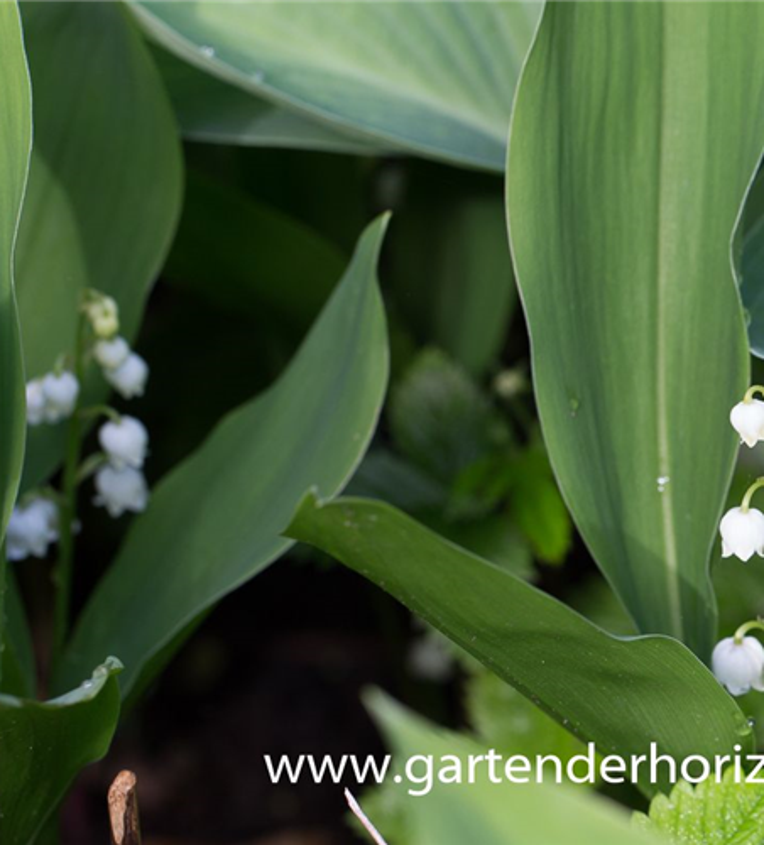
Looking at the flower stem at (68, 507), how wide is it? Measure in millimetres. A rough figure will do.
2 mm
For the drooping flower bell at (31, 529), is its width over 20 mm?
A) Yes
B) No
B) No
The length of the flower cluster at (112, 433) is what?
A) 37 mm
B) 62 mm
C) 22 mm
A) 37 mm
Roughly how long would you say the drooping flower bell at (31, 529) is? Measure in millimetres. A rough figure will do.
10 mm
